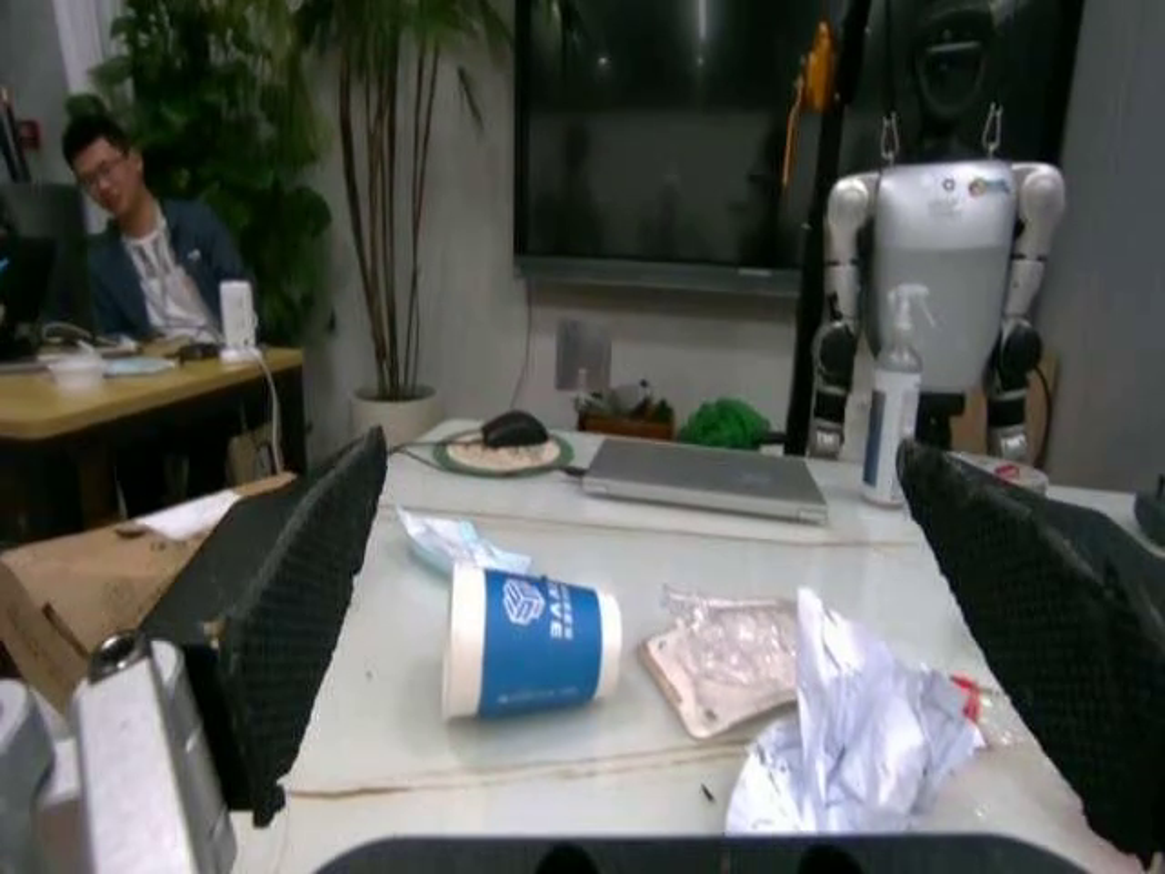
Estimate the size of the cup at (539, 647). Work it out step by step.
True size ≈ 12.1 cm
Edge pixels: (446, 640), (620, 654)
Size in pixels = √((620 − 446)² + (654 − 640)²) = 175 px
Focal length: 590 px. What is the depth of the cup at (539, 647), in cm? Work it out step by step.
Depth = focal length × true size / size in pixels = 590 × 12.1 / 175 = 40.8 cm
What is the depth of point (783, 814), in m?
0.326
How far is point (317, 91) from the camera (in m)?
2.626
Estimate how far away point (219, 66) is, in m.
2.451
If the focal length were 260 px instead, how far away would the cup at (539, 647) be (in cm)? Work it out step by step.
Depth = focal length × true size / size in pixels = 260 × 12.1 / 175 = 18.0 cm
